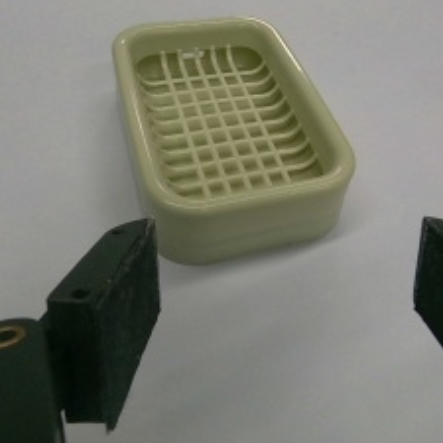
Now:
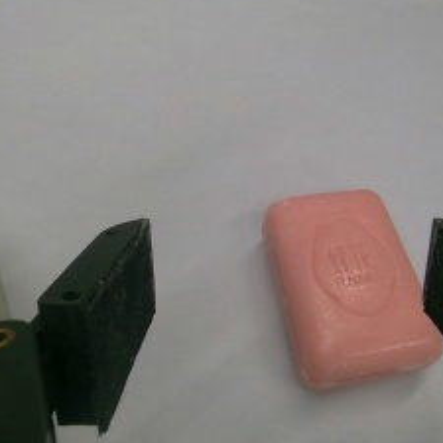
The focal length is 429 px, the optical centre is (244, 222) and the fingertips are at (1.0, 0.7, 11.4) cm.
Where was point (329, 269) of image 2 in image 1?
out of view
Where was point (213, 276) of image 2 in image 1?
[437, 119]
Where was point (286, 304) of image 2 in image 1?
out of view
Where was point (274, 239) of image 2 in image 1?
out of view
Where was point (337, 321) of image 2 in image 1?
out of view
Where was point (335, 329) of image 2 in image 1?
out of view
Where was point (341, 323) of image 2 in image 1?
out of view
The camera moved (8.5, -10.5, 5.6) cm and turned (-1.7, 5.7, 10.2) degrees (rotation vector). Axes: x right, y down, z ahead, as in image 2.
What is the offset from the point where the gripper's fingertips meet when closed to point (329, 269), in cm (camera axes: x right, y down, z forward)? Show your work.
Match in image 1: out of view, so can't triangulate
Depth by eye ≈ 16.3 cm
Right of the camera = (x - centre x) * depth / focal length = (329 - 244) * 16.3 / 429 = 3.2 cm
Down from the camera = (y - centre y) * depth / focal length = (269 - 222) * 16.3 / 429 = 1.8 cm
From the fingertips = (right, down, depth) - fingertips = (3.2, 1.8, 16.3) - (1.0, 0.7, 11.4) = (2.2, 1.1, 4.9) cm
Between the fingers? no
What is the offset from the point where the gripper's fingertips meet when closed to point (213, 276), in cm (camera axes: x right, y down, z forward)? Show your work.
Match in image 1: (437, 119)
Lens distortion: small
With the camera's turn undone = (437, 119) rotated by (1.7, -5.7, -10.2) degrees = (368, 81)
Shift in y = 81 - 276 = -195 px
Pixels from centre = 81 - 222 = -141 px
Depth = (focal length * move down - pixels from centre * move ahead) / shift = (429 * (-10.5) - (-141) * 5.6) / (-195) = (-4504.5 - (-789.6)) / (-195) = -3714.9 / (-195) = 19.1 cm
Right of the camera = (x - centre x) * depth / focal length = (213 - 244) * 19.1 / 429 = -1.4 cm
Down from the camera = (y - centre y) * depth / focal length = (276 - 222) * 19.1 / 429 = 2.4 cm
From the fingertips = (right, down, depth) - fingertips = (-1.4, 2.4, 19.1) - (1.0, 0.7, 11.4) = (-2.4, 1.7, 7.7) cm
Between the fingers? no
